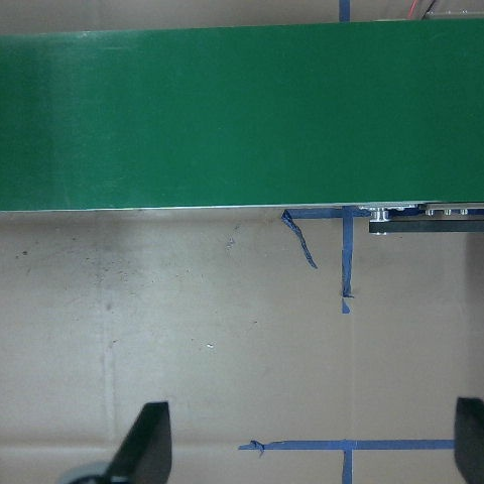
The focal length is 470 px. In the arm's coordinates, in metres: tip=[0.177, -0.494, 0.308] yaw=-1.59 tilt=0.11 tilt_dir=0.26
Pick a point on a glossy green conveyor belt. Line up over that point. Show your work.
Glossy green conveyor belt: at (370, 111)
Going straight down, the gripper lands at: (298, 297)
Error right in the image: about 0.063 m
Error up in the image: about 0.164 m
Image right, in the arm's axes = (cos(yaw), sin(yaw)) = (cos(-1.59), sin(-1.59)) = (-0.019, -1.000)
Image up, in the arm's axes = (-sin(yaw), cos(yaw)) = (1.000, -0.019)
Move = error right * image right + error up * image up = 0.063 * (-0.019, -1.000) + 0.164 * (1.000, -0.019) = (0.163, -0.066) m
New position = tip + move = (0.177, -0.494) + (0.163, -0.066) = (0.340, -0.560) m
Length of the move = sqrt(0.163^2 + (-0.066)^2) = 0.176 m
Lined up before the move (within 0.02 m)? 0.176 >= 0.02, so no
